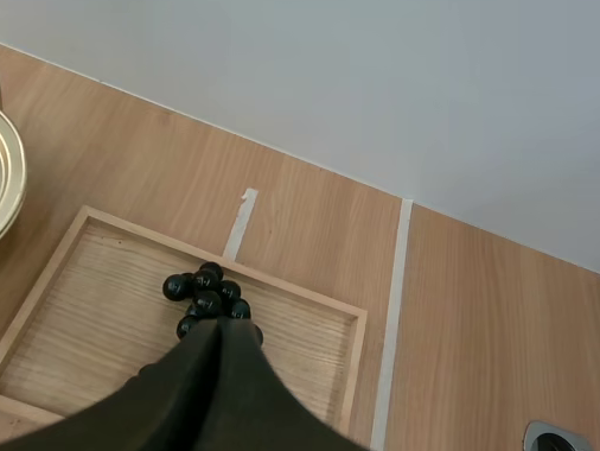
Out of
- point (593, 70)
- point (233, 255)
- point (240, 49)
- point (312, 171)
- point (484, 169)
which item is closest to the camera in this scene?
point (593, 70)

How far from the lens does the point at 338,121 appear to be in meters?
0.438

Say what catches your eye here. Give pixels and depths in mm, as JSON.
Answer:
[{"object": "tray", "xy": [90, 324], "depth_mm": 348}]

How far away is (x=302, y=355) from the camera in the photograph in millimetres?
388

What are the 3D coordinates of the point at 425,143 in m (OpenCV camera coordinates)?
(0.117, -0.078, 0.436)

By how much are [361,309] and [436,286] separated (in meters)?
0.105

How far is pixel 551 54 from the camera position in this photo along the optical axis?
33.6cm

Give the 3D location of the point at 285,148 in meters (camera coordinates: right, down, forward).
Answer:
(-0.016, -0.082, 0.488)

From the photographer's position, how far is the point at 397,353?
16.68 inches

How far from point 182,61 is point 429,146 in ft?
0.805

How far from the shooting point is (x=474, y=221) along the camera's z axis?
0.515 meters

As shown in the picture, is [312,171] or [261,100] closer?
[261,100]

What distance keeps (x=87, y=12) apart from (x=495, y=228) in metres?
0.465

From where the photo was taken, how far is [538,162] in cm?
42.5

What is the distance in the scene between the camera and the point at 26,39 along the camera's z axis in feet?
1.432

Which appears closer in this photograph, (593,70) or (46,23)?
(593,70)

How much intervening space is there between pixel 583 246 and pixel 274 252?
34.1 centimetres

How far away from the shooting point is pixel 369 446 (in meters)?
0.379
